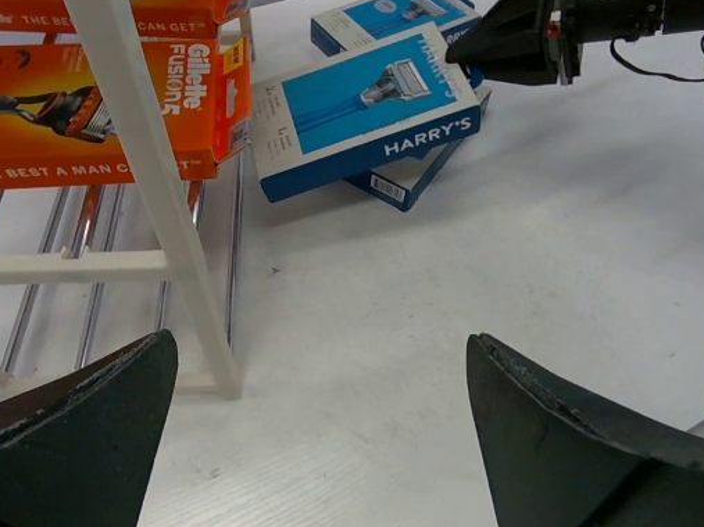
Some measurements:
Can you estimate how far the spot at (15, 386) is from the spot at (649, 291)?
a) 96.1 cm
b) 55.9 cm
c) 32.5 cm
b
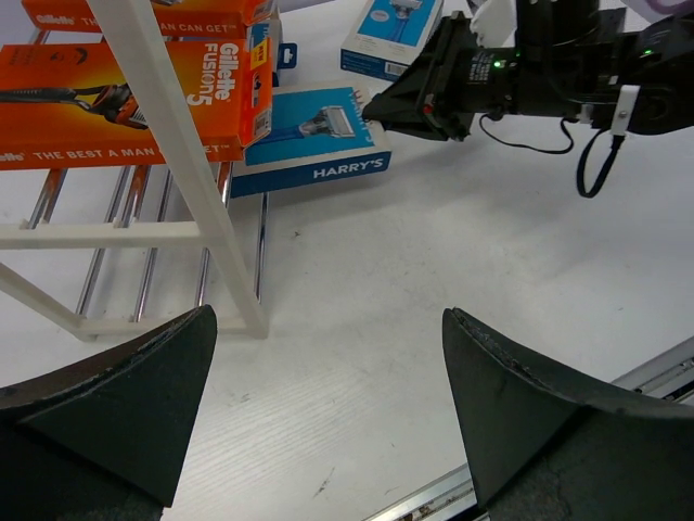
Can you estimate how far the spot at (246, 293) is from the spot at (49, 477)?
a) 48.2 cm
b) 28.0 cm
b
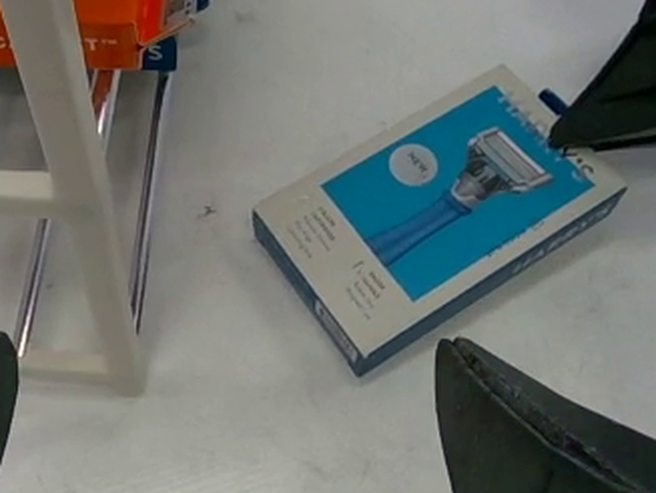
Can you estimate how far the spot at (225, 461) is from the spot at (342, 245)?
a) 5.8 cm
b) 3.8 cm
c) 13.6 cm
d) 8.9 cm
c
